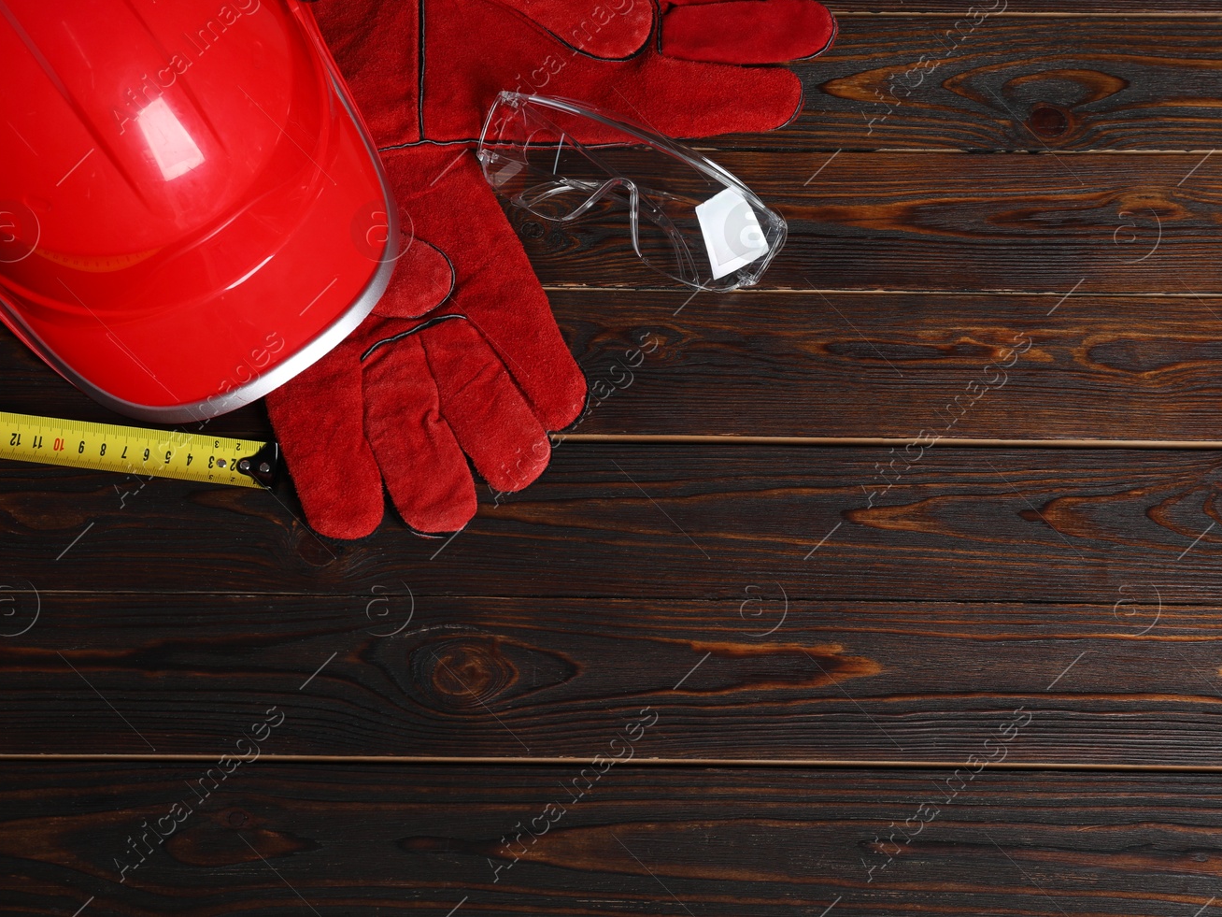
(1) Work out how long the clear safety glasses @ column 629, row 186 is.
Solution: 155 mm
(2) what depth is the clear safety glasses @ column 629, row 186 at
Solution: 614 mm
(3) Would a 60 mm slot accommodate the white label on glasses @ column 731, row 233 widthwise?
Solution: yes
